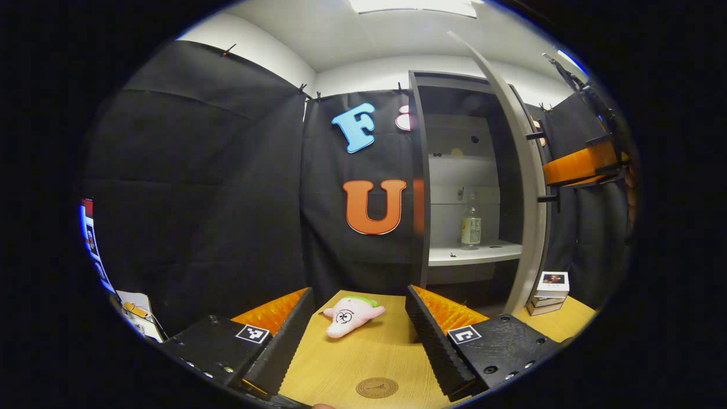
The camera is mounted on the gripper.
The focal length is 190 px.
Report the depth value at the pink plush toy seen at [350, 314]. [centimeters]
I'd estimate 51.3 cm.
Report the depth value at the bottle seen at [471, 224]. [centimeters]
I'd estimate 50.0 cm.
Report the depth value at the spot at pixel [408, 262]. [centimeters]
I'd estimate 85.9 cm.
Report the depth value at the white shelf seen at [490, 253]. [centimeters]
I'd estimate 41.5 cm.
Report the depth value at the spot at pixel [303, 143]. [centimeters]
I'd estimate 103.9 cm.
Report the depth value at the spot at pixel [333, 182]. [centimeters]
I'd estimate 101.4 cm.
